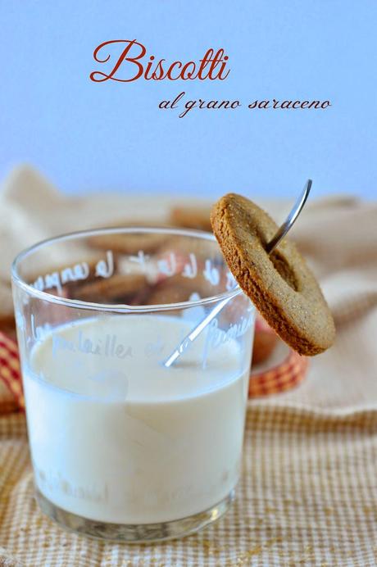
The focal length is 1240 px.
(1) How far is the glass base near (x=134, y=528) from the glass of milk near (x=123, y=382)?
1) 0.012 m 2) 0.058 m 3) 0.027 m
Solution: 2
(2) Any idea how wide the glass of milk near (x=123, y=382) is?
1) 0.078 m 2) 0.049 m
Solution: 1
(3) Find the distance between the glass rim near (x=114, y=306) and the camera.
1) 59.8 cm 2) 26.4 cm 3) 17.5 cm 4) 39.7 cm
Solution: 4
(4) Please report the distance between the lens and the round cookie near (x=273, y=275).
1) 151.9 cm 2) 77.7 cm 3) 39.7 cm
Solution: 3
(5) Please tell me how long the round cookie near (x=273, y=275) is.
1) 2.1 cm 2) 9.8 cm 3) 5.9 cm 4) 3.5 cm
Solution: 3
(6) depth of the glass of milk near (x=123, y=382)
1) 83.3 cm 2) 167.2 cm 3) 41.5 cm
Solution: 3
